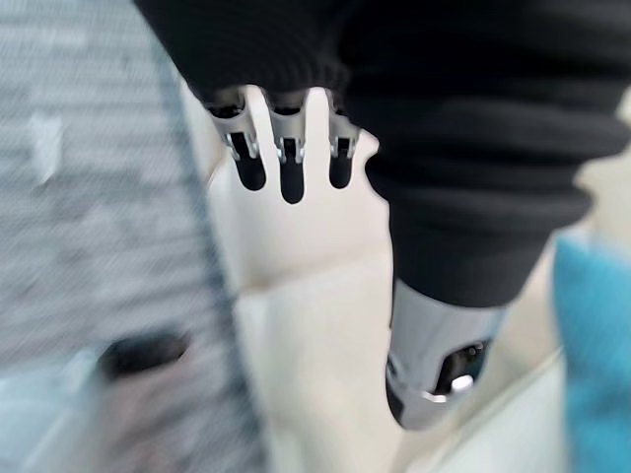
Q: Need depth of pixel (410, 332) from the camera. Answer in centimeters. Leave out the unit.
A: 7.3
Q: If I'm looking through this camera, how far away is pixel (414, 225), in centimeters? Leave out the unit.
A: 6.0
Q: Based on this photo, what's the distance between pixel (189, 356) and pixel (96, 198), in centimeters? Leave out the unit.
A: 32.6
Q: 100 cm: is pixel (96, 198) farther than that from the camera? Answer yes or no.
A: No.
